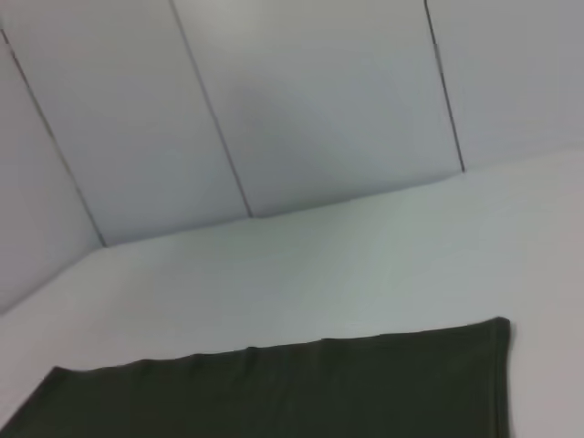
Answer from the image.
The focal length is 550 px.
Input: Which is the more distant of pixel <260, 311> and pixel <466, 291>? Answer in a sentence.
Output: Comparing how far pixel <260, 311> and pixel <466, 291> are from the camera, the farther is pixel <260, 311>.
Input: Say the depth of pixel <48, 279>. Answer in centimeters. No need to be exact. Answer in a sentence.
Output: In camera coordinates, pixel <48, 279> has a depth of 109 cm.
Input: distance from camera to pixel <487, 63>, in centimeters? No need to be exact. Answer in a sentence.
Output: The scene depth at pixel <487, 63> is 79 cm.
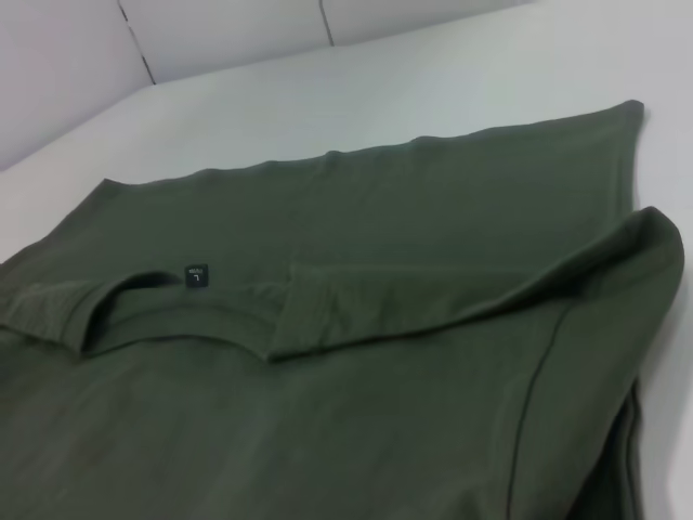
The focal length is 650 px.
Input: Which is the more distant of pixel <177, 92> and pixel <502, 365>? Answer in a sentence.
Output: Comparing how far pixel <177, 92> and pixel <502, 365> are from the camera, the farther is pixel <177, 92>.
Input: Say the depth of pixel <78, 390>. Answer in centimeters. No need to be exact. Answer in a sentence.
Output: In camera coordinates, pixel <78, 390> has a depth of 38 cm.
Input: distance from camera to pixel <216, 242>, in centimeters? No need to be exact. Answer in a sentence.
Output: The scene depth at pixel <216, 242> is 51 cm.
